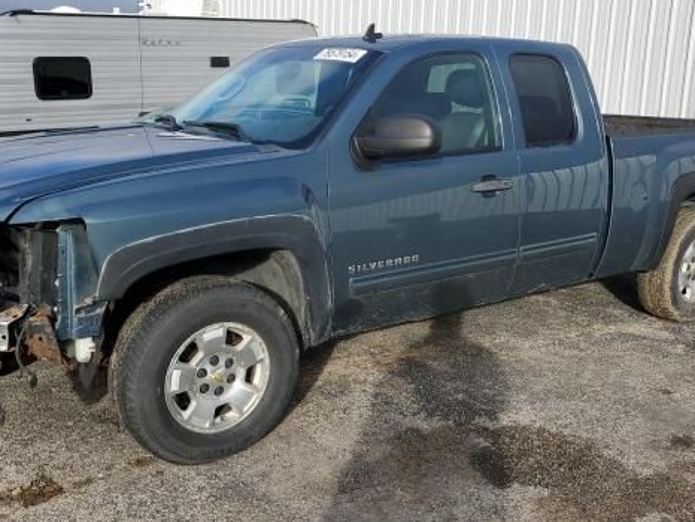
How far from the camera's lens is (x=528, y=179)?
4.14 metres

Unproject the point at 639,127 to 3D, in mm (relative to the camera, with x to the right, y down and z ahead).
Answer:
(2352, -1077, 6079)

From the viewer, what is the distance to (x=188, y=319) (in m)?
3.14

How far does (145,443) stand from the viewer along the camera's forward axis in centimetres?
316

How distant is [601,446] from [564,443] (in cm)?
17

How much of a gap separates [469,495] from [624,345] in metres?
2.31

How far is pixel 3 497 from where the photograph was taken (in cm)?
308

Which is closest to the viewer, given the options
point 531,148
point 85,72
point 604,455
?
point 604,455

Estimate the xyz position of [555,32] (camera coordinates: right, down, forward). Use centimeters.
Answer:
(297, -327, 1076)

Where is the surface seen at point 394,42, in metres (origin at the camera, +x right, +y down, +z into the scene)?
(0.25, -1.15, 3.95)

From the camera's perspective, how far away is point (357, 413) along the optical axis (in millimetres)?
3880

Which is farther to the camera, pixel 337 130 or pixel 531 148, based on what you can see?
pixel 531 148

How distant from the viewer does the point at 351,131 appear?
3.54m

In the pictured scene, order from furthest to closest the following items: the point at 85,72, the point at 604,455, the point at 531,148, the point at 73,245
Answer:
the point at 85,72, the point at 531,148, the point at 604,455, the point at 73,245

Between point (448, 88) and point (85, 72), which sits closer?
point (448, 88)

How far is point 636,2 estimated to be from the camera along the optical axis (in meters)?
9.72

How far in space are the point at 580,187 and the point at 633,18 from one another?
6.45 metres

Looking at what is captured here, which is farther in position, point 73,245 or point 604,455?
point 604,455

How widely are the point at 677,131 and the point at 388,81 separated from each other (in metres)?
2.58

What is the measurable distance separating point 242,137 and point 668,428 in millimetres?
2579

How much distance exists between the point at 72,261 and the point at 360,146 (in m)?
1.39

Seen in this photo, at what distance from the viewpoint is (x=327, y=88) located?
12.5ft

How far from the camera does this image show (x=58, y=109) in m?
10.9
